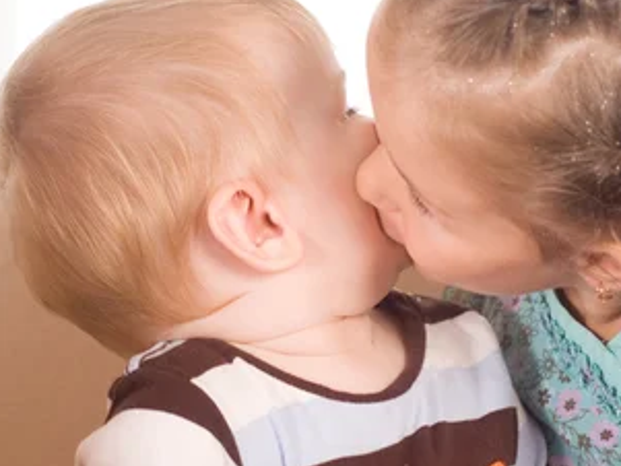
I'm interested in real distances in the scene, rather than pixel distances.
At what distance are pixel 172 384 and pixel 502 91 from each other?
22cm

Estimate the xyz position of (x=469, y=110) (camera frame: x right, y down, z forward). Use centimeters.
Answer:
(8, -6, 78)

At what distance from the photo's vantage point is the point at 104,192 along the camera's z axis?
837 millimetres

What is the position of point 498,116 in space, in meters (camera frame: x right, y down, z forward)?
(0.09, -0.06, 0.77)

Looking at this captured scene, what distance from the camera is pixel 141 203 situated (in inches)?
33.0

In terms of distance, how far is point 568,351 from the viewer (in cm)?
94

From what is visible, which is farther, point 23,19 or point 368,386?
point 23,19

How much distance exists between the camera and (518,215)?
803 mm

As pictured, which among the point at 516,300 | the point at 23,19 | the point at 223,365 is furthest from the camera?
the point at 23,19

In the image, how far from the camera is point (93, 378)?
110 cm

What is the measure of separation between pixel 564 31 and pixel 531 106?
0.13 feet

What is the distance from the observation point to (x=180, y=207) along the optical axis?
841 mm

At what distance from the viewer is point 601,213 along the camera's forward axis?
30.9 inches

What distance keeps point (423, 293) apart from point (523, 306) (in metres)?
0.16

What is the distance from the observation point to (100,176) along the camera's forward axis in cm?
84

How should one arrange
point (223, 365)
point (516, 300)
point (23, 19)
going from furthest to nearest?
1. point (23, 19)
2. point (516, 300)
3. point (223, 365)

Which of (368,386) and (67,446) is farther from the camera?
(67,446)

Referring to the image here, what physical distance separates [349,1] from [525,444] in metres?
1.61

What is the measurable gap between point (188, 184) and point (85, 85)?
3.0 inches

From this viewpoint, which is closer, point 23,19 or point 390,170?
point 390,170

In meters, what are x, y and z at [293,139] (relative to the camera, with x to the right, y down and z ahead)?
(-0.01, -0.05, 0.87)

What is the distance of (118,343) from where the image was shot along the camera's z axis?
913 millimetres

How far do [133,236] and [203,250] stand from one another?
0.04 m
